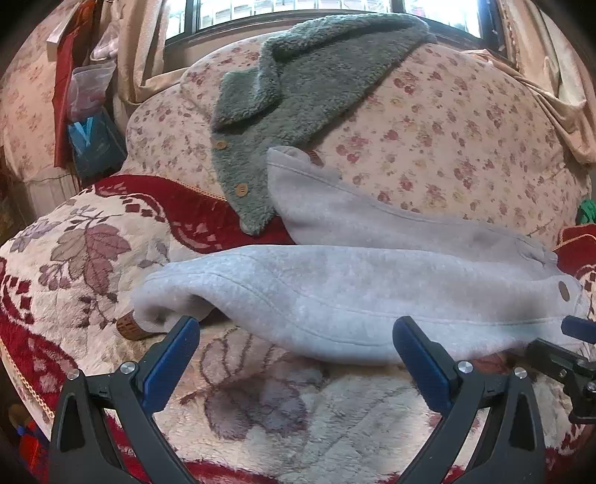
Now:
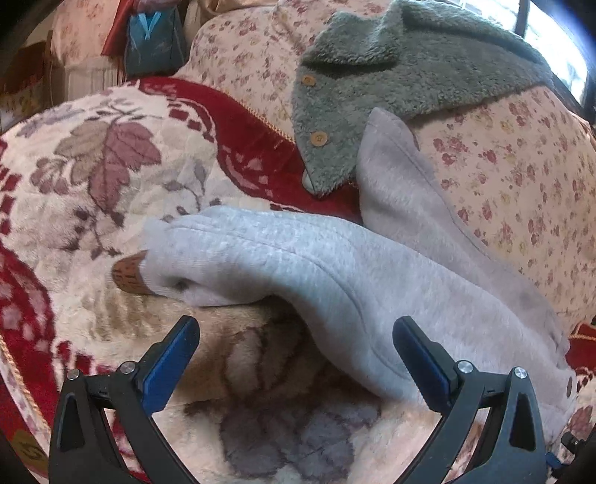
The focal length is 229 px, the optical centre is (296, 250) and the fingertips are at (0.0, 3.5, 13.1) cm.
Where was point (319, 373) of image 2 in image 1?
[267, 354]
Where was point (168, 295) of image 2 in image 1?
[156, 331]
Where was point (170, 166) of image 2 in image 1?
[138, 249]
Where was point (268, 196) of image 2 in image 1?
[218, 249]
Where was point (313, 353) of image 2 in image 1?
[259, 343]
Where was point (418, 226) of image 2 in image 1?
[329, 225]
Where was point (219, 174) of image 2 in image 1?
[177, 244]
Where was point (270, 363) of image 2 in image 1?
[232, 358]
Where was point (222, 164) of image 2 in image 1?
[176, 236]
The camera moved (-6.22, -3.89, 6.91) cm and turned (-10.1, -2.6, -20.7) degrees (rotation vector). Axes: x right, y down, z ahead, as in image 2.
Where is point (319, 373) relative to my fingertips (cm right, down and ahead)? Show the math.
Match in image 1: (267, 354)
Lens distortion: significant, but it mostly cancels in the depth
With the camera's turn undone = (267, 354) rotated by (10.1, 2.6, 20.7) degrees = (253, 295)
Parallax in y = 295 - 373 = -78 px
Pixels from centre = 295 - 250 = 45 px
Depth = (focal length * move down - pixels from centre * move ahead) / parallax = (229 * (-3.89) - 45 * 6.91) / (-78) = (-890.81 - 310.95) / (-78) = -1201.76 / (-78) = 15.4 cm
Right of the camera: about 1.7 cm
Down from the camera: about 9.3 cm
From the fingertips = (right, down, depth) - fingertips = (1.7, 9.3, 15.4) - (0.0, 3.5, 13.1) = (1.7, 5.8, 2.3) cm
Would closing now pinch that exact spot? no
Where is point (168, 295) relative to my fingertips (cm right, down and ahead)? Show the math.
Match in image 1: (156, 331)
Lens distortion: significant, but it mostly cancels in the depth
With the camera's turn undone = (156, 331) rotated by (10.1, 2.6, 20.7) degrees = (162, 238)
Parallax in y = 238 - 295 = -57 px
Pixels from centre = 238 - 250 = -12 px
Depth = (focal length * move down - pixels from centre * move ahead) / parallax = (229 * (-3.89) - (-12) * 6.91) / (-57) = (-890.81 - (-82.92)) / (-57) = -807.89 / (-57) = 14.2 cm
Right of the camera: about -9.1 cm
Down from the camera: about 3.2 cm
From the fingertips = (right, down, depth) - fingertips = (-9.1, 3.2, 14.2) - (0.0, 3.5, 13.1) = (-9.1, -0.3, 1.1) cm
Would closing now pinch that exact spot? no
